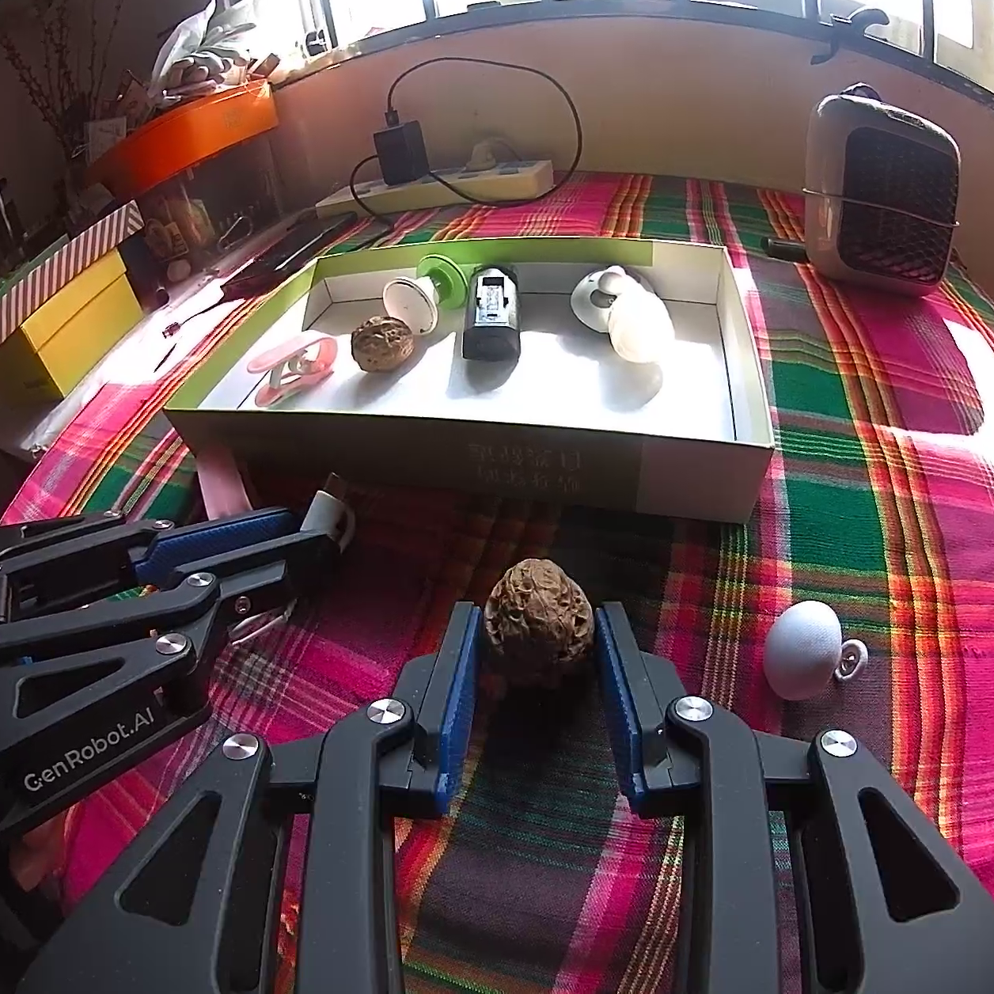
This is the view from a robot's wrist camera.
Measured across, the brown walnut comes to 2.6 centimeters.
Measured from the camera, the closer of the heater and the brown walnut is the brown walnut.
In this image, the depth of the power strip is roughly 40.4 centimeters.
